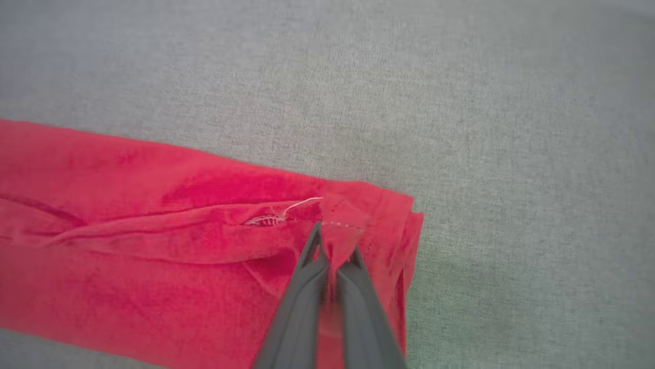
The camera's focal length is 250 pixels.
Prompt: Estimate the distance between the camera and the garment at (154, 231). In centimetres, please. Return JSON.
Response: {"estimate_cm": 15}

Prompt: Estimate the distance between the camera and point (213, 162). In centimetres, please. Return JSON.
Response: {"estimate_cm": 16}

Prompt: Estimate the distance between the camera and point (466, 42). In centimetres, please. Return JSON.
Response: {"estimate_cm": 21}

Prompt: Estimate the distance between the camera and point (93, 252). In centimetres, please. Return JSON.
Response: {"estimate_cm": 15}

